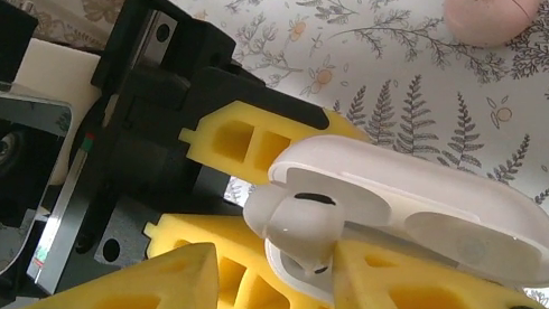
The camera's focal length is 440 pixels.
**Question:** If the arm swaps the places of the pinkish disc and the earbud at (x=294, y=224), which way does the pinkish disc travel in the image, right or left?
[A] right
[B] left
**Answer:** [B] left

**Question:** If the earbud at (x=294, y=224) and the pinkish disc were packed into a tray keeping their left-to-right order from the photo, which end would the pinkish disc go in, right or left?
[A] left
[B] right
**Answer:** [B] right

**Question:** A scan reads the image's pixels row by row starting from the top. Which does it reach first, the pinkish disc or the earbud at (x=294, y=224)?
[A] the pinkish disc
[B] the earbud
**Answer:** [A] the pinkish disc

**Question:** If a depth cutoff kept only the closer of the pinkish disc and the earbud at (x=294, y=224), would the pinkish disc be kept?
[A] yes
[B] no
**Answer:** [B] no

